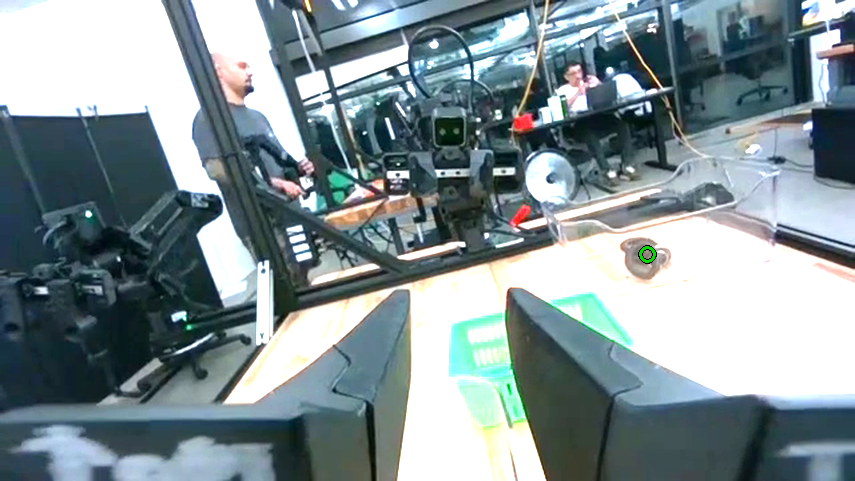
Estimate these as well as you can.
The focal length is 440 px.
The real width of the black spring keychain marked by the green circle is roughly 2.4 inches.
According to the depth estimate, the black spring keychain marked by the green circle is 20.0 inches from the camera.
